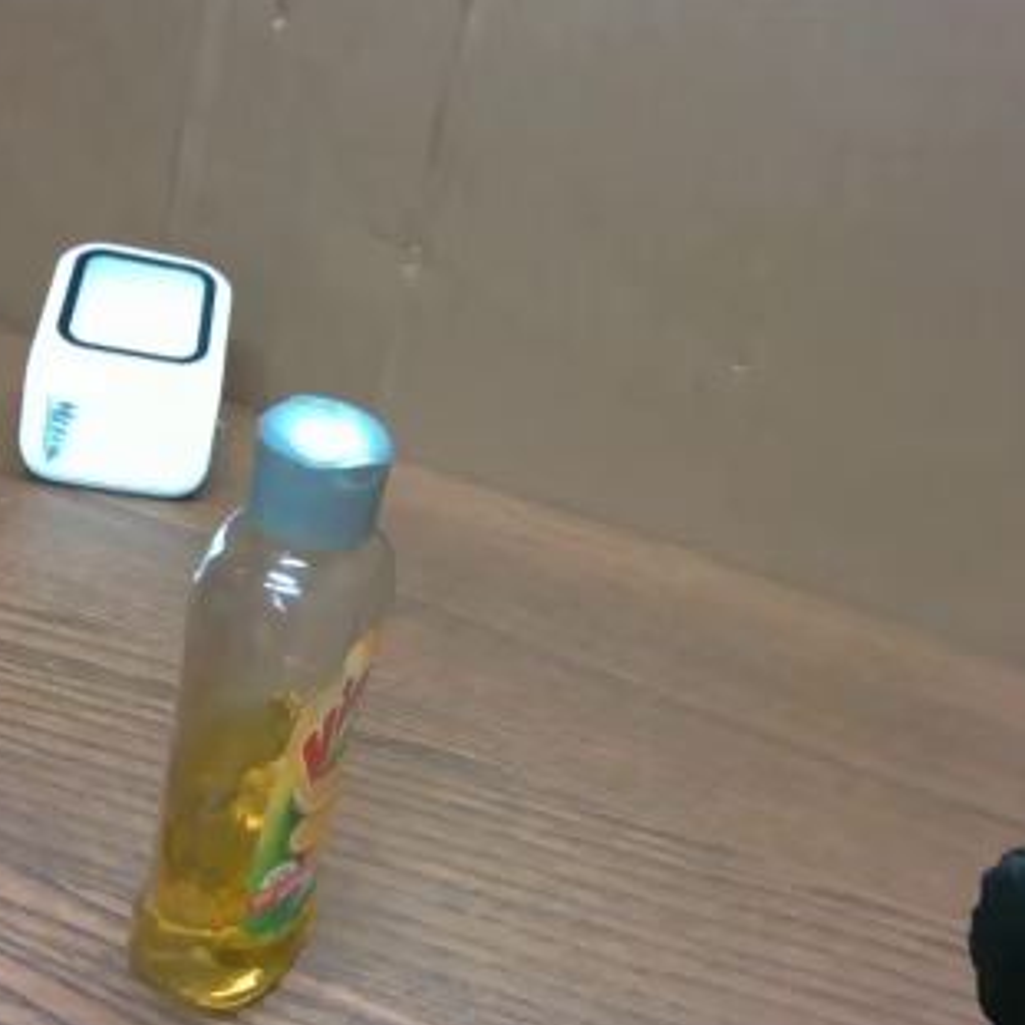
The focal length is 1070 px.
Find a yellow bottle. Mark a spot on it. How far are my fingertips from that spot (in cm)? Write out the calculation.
Where the fingertips would meet: pixel (462, 898), depth ~ 9.5 cm
Yellow bottle: pixel (294, 575), depth ~ 24.0 cm
Ahead = object depth - fingertip depth = 24.0 - 9.5 = 14.5 cm
Right of the fingertips ~ -3.8 cm
Down from the fingertips ~ -1.9 cm
Total distance = sqrt(ahead**2 + right**2 + down**2) = sqrt(14.5**2 + (-3.8)**2 + (-1.9)**2) = 15.1 cm
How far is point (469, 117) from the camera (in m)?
0.574
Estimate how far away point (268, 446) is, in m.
0.236
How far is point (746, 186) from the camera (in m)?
0.556
